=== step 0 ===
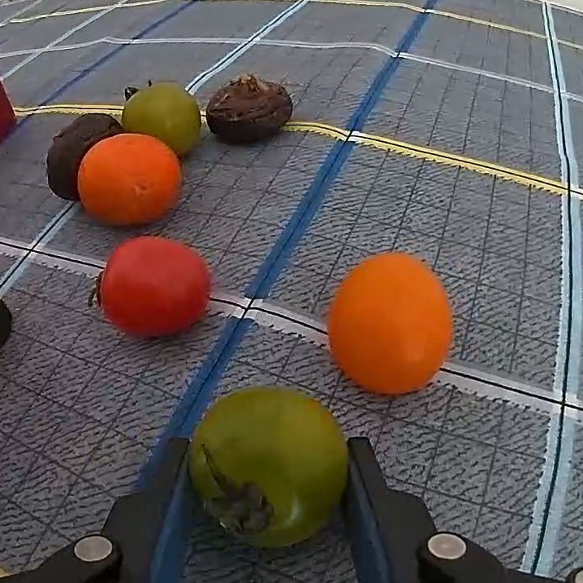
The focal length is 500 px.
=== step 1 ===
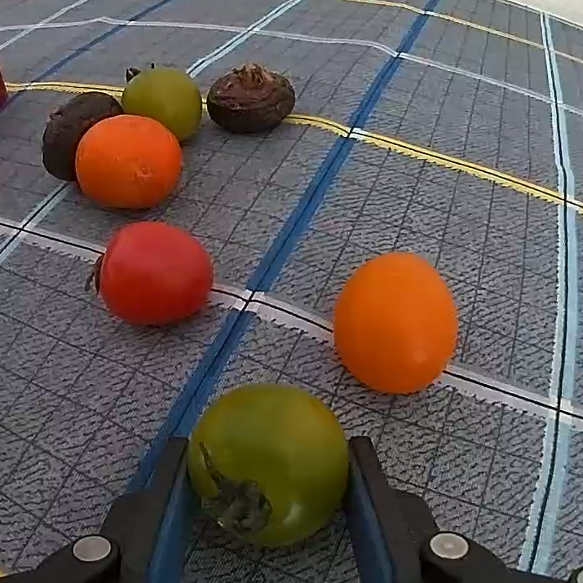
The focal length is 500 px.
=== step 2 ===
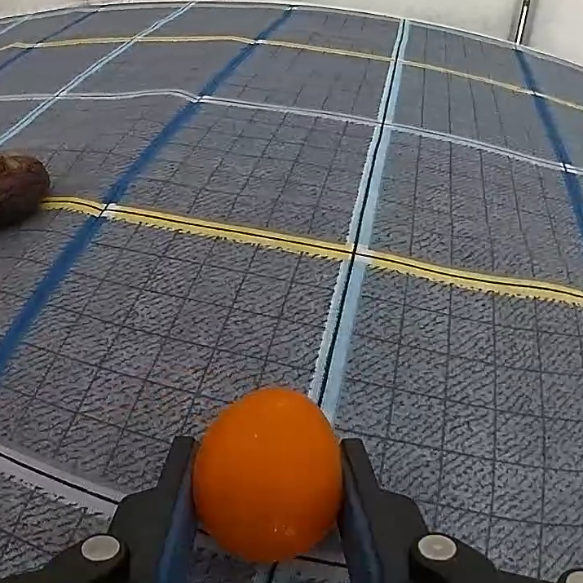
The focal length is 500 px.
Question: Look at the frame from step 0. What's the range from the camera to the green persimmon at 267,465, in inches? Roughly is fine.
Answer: Approximately 4 inches.

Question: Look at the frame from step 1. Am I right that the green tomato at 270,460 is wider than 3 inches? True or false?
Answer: False.

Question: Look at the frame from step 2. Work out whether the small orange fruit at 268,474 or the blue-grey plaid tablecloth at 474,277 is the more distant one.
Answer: The blue-grey plaid tablecloth.

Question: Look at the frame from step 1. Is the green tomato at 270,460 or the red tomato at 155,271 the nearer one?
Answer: The green tomato.

